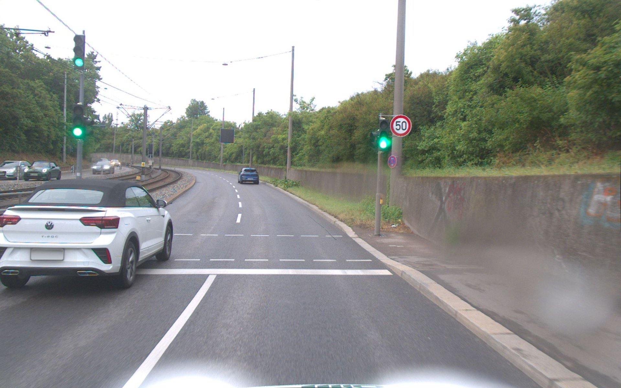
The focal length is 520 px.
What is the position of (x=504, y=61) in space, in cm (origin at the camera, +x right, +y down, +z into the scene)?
(476, -310, 1317)

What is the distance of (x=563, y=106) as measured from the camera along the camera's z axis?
445 inches

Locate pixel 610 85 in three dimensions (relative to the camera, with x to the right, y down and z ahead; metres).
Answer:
(5.32, -1.80, 9.42)

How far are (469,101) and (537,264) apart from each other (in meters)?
7.15

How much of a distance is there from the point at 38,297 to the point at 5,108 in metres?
50.5

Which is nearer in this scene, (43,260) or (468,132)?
(43,260)

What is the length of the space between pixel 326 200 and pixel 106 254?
60.7 feet

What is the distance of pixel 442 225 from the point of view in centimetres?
1312

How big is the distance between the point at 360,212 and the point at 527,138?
297 inches

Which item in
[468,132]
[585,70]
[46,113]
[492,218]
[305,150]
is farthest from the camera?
[46,113]

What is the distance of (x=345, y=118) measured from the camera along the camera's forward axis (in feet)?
88.0

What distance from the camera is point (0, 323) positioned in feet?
19.5

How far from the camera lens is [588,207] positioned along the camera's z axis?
7178 millimetres

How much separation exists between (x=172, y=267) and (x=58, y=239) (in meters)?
3.40

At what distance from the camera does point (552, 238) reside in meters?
7.99

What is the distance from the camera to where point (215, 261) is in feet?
33.4

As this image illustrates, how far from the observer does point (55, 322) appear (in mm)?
6010

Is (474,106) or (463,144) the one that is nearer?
(463,144)

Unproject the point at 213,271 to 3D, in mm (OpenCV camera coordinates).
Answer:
(-1765, 1332, 9053)

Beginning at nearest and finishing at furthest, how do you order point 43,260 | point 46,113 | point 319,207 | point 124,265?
point 43,260, point 124,265, point 319,207, point 46,113

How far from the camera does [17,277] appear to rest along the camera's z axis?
19.9 ft

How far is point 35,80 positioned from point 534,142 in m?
76.7

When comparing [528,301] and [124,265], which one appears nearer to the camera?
[528,301]
